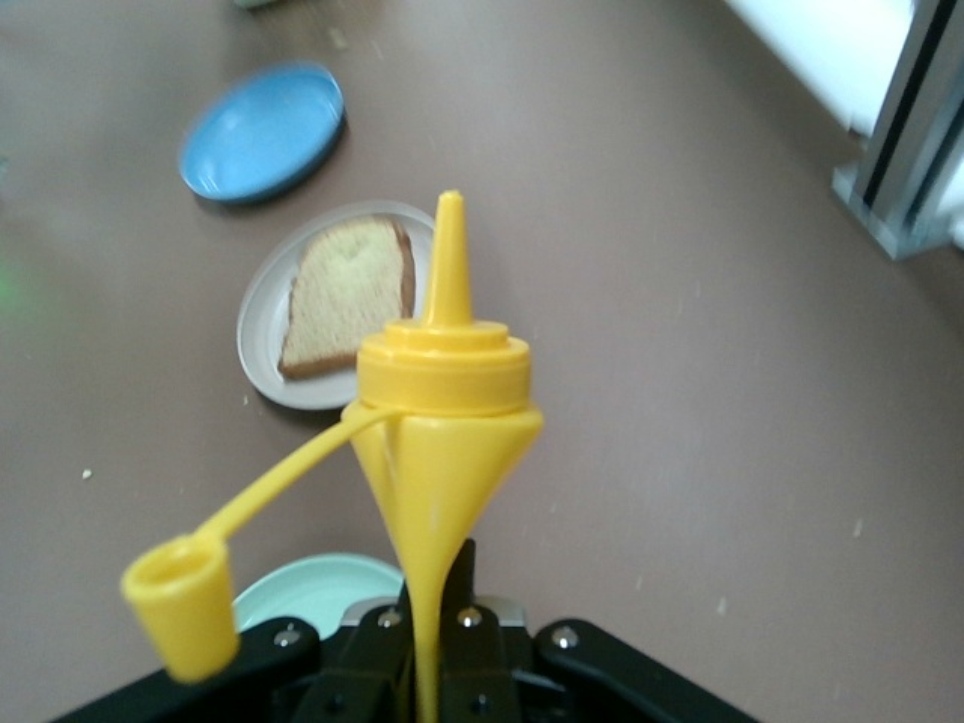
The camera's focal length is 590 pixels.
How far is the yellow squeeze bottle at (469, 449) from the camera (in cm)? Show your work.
Actual size ≈ 3.6 cm
Endpoints: (367, 475), (536, 433)
Size in pixels = √((536 − 367)² + (475 − 433)²) = 174 px
Distance from the camera = focal length × actual size / size in pixels = 590 × 3.6 / 174 = 12.2 cm
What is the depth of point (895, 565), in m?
0.311
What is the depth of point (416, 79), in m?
0.659
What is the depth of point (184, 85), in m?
0.808
